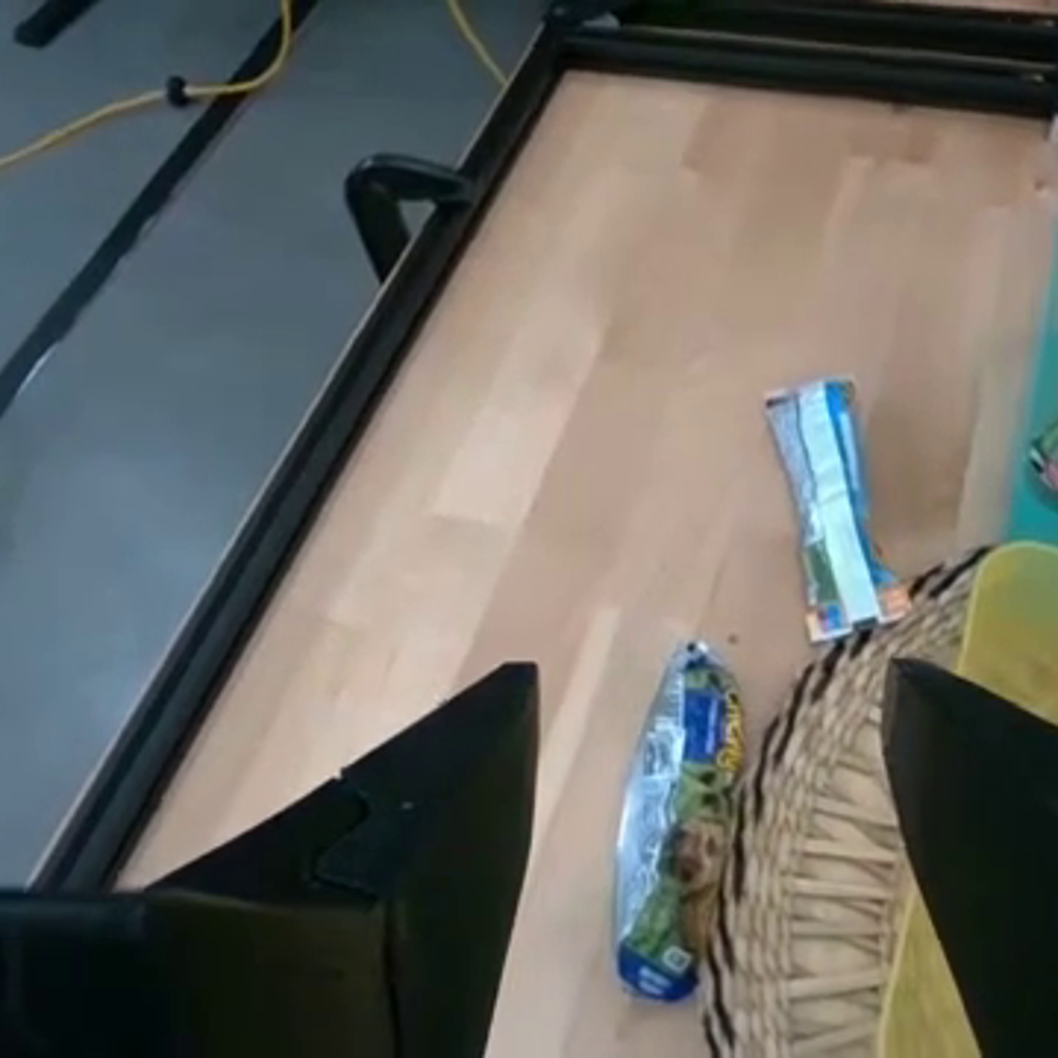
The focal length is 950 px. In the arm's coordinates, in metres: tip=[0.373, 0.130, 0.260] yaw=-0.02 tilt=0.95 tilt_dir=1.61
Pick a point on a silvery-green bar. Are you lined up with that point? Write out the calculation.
Silvery-green bar: at (671, 824)
Going straight down, the gripper lands at: (695, 1024)
Offset right in the image ≈ -0.005 m
Offset up in the image ≈ 0.064 m
Image right, in the arm's axes = (cos(yaw), sin(yaw)) = (cos(-0.02), sin(-0.02)) = (1.000, -0.020)
Image up, in the arm's axes = (-sin(yaw), cos(yaw)) = (0.020, 1.000)
Move = offset right × image right + offset up × image up = -0.005 × (1.000, -0.020) + 0.064 × (0.020, 1.000) = (-0.004, 0.064) m
New position = tip + move = (0.373, 0.130) + (-0.004, 0.064) = (0.369, 0.194) m
Distance to move = √((-0.004)² + 0.064²) = 0.064 m
Lined up (within 0.02 m)? 0.064 ≥ 0.02, so no
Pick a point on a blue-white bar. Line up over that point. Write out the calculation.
Blue-white bar: at (830, 506)
Going straight down, the gripper lands at: (695, 1024)
Offset right in the image ≈ 0.068 m
Offset up in the image ≈ 0.193 m
Image right, in the arm's axes = (cos(yaw), sin(yaw)) = (cos(-0.02), sin(-0.02)) = (1.000, -0.020)
Image up, in the arm's axes = (-sin(yaw), cos(yaw)) = (0.020, 1.000)
Move = offset right × image right + offset up × image up = 0.068 × (1.000, -0.020) + 0.193 × (0.020, 1.000) = (0.072, 0.192) m
New position = tip + move = (0.373, 0.130) + (0.072, 0.192) = (0.445, 0.322) m
Distance to move = √(0.072² + 0.192²) = 0.205 m
Lined up before moving (within 0.02 m)? 0.205 ≥ 0.02, so no
